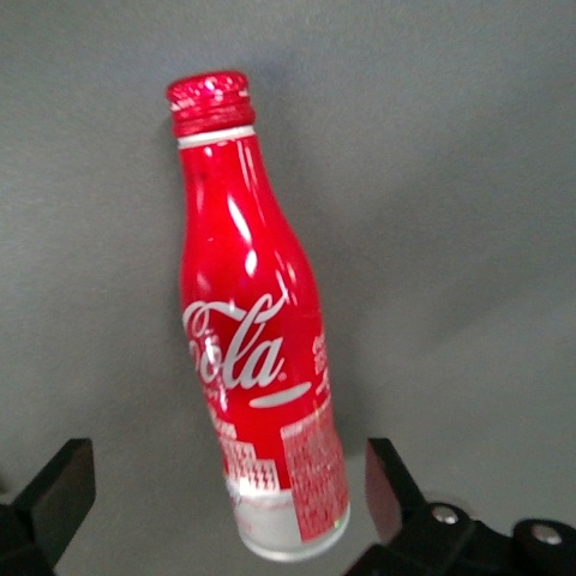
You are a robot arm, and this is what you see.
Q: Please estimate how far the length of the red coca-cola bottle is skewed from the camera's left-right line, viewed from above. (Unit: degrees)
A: 80
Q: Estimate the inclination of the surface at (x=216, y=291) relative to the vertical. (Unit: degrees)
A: 65
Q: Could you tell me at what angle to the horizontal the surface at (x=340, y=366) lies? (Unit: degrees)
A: 0
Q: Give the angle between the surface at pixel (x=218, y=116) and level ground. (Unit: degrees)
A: 3
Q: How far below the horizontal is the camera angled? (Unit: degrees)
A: 71
